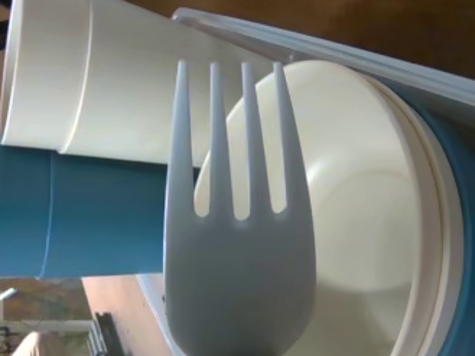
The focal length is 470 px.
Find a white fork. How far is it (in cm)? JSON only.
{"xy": [237, 264], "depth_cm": 9.0}
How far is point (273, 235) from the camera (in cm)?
9.1
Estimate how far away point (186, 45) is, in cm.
25.4
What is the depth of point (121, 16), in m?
0.236
